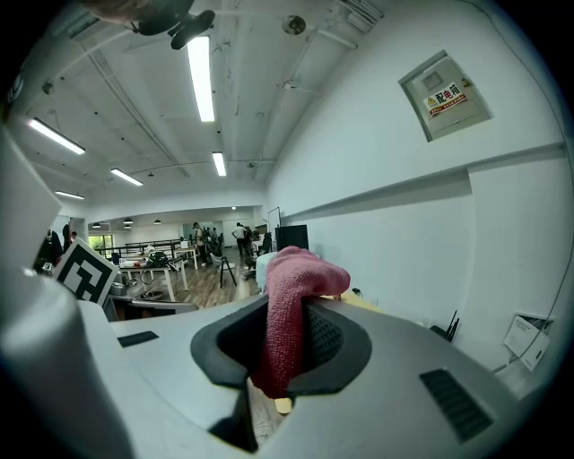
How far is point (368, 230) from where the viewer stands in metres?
1.267

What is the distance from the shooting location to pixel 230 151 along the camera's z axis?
3.041 m

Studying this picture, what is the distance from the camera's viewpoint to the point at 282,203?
323.9 centimetres

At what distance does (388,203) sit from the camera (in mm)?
1027

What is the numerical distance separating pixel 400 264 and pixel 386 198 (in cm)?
59.8

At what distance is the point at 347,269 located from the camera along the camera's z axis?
157.9 cm

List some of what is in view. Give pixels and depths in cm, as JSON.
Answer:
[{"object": "cloth", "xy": [287, 314], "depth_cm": 8.4}]

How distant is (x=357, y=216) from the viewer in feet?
4.576

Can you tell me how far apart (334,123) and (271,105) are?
1.326 metres

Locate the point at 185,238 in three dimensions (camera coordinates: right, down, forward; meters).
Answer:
(-4.020, 0.464, 4.668)

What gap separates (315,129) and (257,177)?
3279 mm

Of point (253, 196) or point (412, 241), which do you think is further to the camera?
point (253, 196)

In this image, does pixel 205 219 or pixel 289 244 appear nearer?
pixel 289 244

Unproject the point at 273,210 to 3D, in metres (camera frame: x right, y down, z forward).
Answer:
(-0.324, -0.456, 3.575)

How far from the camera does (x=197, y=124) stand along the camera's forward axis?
2014 millimetres

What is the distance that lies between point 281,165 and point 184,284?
3.597 m

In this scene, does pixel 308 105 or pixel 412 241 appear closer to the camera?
pixel 412 241

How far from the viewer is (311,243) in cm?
240.6
